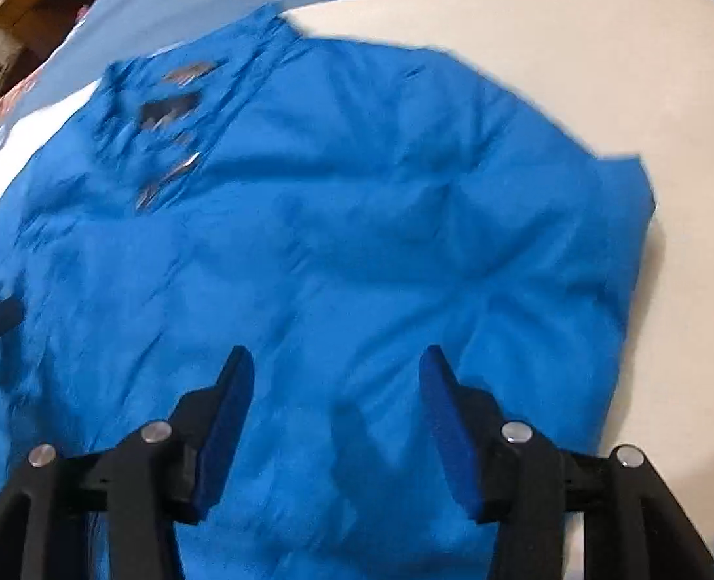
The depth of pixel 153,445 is 2.8 in.
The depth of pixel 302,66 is 8.0 in.
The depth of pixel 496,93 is 6.6 in.
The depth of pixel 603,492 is 2.6 in.
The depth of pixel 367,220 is 6.7 in.
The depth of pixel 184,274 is 7.5 in.
